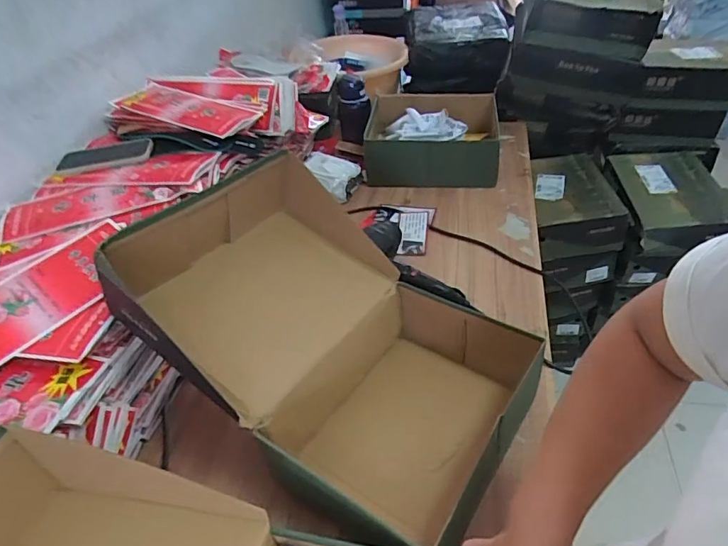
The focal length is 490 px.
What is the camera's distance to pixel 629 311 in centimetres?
39.5

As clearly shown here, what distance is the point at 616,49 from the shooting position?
1173 millimetres

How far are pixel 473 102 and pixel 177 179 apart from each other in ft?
2.710

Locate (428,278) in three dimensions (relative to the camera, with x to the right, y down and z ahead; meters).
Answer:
(0.126, 0.009, 0.929)

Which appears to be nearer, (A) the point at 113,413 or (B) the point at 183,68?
(A) the point at 113,413

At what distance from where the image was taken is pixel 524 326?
33.56 inches

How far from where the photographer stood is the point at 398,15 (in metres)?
2.267

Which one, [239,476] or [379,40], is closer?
[239,476]

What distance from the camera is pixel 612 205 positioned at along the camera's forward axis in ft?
4.066

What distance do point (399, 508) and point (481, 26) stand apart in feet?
5.298

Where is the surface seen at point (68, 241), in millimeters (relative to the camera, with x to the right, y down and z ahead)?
(-435, -49, 775)

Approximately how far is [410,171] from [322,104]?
1.120 feet

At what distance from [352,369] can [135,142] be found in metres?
0.609

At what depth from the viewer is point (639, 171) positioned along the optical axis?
52.72 inches

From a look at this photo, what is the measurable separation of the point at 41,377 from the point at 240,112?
588 mm

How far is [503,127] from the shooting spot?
1.390 m

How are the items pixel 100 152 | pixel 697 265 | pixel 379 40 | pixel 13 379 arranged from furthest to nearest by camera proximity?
pixel 379 40, pixel 100 152, pixel 13 379, pixel 697 265

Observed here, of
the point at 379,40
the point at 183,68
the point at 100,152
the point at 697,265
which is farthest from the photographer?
the point at 379,40

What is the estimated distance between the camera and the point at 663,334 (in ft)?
1.250

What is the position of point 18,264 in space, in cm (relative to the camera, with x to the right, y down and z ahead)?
(-48.8, -1.4, 75.2)

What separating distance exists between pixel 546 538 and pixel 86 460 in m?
0.441

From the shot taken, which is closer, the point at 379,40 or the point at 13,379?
the point at 13,379

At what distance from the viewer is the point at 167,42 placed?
1340 millimetres
